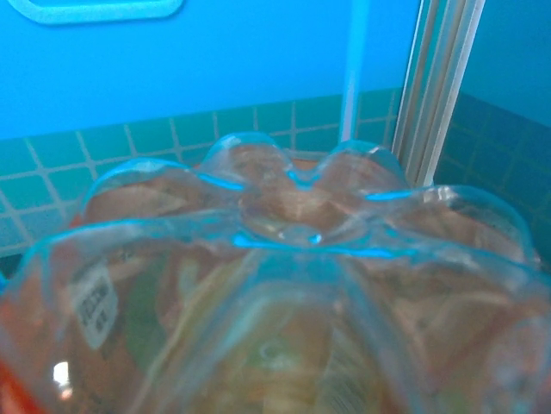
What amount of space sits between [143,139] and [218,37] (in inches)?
4.18

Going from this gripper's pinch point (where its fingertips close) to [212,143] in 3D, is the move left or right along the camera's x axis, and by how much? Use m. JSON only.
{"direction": "left", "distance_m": 0.062}

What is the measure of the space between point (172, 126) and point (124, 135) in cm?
4.1

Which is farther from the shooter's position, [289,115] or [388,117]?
[388,117]

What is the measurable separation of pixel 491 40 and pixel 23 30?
355 millimetres

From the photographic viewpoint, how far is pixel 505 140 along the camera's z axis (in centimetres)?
28.7

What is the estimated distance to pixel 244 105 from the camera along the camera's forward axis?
30.5 centimetres

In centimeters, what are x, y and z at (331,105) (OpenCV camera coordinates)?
(5.4, -10.3, 33.0)

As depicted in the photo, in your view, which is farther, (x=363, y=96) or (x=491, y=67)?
(x=363, y=96)

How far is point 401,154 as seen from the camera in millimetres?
373

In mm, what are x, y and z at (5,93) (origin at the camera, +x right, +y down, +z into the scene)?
(-198, -85, 243)

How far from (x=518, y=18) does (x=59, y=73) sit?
349 mm

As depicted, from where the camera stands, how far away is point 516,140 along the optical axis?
0.277m

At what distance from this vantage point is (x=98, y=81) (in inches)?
10.13

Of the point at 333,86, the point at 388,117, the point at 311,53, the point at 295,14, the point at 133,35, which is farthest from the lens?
the point at 388,117

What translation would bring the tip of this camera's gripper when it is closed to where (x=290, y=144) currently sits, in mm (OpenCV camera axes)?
(13, -101, 248)

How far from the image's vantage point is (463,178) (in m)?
0.338

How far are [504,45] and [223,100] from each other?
235 mm

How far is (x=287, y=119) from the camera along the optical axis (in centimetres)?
32.4

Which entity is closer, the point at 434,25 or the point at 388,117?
the point at 434,25

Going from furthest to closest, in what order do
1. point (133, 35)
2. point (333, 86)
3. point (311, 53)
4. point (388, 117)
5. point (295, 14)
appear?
point (388, 117), point (333, 86), point (311, 53), point (295, 14), point (133, 35)

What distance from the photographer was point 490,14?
0.273 m

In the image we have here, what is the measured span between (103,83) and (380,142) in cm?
27.5

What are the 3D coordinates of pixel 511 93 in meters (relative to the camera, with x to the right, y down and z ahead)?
(0.193, -0.096, 0.273)

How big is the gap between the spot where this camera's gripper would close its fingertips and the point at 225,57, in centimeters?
24.7

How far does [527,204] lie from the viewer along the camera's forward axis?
28.1cm
